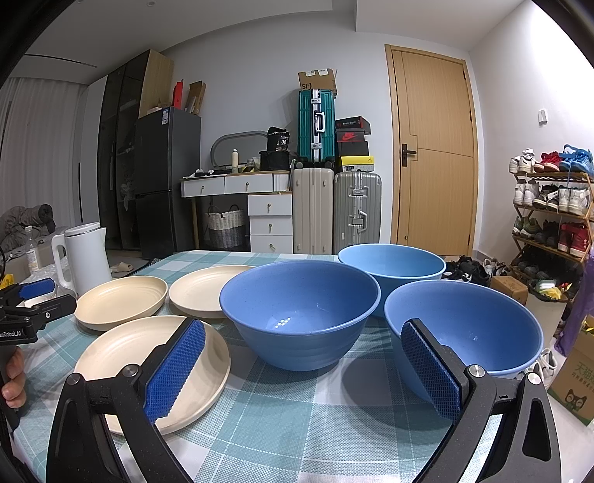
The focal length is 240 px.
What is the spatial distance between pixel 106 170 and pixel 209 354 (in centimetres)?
364.0

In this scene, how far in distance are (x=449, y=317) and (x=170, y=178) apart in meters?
2.510

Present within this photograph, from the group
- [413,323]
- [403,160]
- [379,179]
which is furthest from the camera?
[403,160]

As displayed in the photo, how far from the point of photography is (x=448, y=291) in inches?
10.30

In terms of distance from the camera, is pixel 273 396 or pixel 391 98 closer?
pixel 273 396

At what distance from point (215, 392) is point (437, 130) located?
114.56 inches

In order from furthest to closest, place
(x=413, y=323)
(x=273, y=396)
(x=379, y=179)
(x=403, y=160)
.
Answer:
(x=403, y=160) → (x=379, y=179) → (x=273, y=396) → (x=413, y=323)

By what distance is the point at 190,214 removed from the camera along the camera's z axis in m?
2.422

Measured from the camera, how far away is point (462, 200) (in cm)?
220.5

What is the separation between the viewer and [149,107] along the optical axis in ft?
7.310

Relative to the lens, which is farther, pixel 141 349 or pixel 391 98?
pixel 391 98

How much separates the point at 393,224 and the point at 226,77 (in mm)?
2669

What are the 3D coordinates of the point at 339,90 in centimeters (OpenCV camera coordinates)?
(44.8, -166.8, 220.5)

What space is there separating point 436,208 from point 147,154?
3239mm

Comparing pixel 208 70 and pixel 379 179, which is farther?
pixel 208 70

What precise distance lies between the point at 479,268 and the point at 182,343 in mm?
2059

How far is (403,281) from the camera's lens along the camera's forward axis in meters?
0.279

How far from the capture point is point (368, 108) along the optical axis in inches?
86.72

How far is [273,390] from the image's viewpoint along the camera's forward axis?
219 millimetres

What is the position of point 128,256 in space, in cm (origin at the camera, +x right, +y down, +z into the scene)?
(-204.9, 15.2, 234.7)

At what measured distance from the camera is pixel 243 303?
0.288m

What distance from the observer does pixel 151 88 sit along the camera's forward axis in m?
2.171

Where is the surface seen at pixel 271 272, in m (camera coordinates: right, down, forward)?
(-0.036, 0.045, 0.338)
